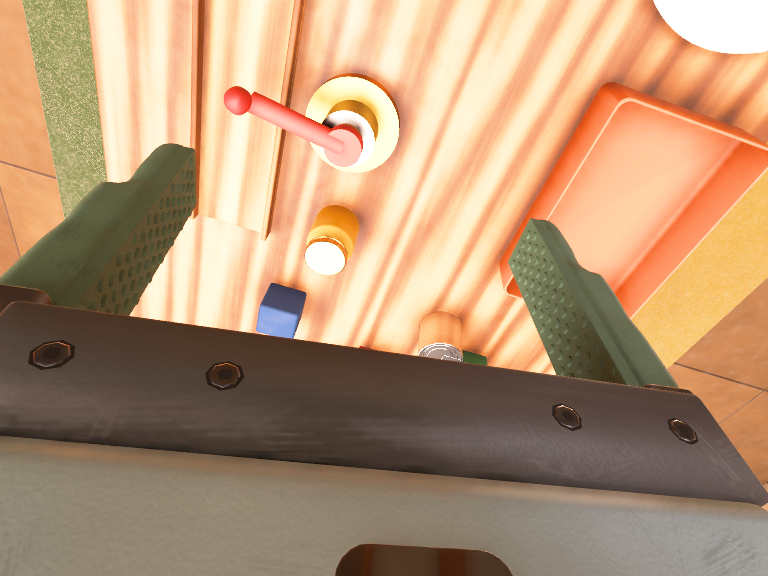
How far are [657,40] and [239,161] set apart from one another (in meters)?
0.41

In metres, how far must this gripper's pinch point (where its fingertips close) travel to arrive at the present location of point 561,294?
0.07

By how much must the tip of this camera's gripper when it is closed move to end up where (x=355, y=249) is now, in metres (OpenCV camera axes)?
(-0.029, -0.021, 0.388)

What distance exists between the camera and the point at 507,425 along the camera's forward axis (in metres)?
0.06

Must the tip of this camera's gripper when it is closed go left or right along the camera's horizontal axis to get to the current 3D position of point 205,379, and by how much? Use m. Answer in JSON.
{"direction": "left", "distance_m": 0.018}

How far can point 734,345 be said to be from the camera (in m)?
1.53

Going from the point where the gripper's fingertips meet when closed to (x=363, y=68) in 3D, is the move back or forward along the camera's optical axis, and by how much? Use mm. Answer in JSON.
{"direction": "forward", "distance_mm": 261}

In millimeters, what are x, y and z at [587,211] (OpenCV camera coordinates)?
(218, -82, 474)

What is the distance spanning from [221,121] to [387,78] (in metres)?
0.17

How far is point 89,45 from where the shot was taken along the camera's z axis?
111.4 cm

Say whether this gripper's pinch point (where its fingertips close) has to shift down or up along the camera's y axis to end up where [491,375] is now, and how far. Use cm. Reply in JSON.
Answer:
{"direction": "down", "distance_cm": 4.0}

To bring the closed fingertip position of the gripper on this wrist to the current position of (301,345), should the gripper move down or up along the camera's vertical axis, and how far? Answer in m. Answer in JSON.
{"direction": "down", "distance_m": 0.035}

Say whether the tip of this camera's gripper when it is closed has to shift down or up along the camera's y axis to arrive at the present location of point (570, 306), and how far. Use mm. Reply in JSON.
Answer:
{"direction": "down", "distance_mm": 31}

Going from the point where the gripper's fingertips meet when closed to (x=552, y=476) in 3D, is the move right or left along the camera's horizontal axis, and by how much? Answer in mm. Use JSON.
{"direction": "right", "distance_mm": 28}

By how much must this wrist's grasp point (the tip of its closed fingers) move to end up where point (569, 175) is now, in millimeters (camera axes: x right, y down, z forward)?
(176, -77, 256)

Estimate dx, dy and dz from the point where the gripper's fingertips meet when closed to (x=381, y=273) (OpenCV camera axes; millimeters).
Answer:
(2, 8, 407)

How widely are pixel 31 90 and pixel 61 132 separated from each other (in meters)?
0.12

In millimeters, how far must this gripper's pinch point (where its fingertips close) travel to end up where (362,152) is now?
279

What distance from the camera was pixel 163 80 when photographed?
43.6cm

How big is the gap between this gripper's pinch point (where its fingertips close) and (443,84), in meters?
0.32
